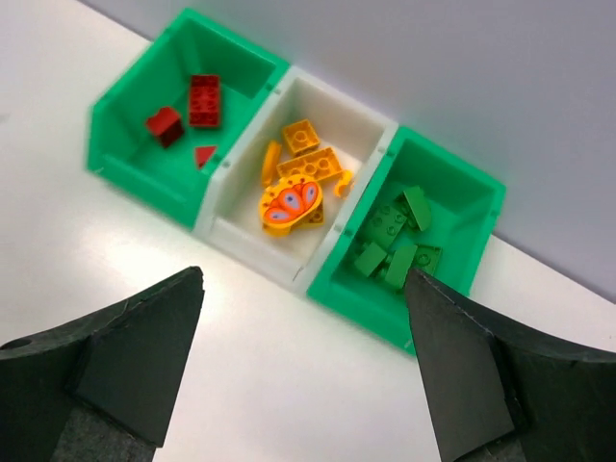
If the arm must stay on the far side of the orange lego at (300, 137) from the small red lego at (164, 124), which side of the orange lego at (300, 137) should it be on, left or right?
right
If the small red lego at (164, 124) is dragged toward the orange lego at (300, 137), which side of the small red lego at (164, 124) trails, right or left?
left
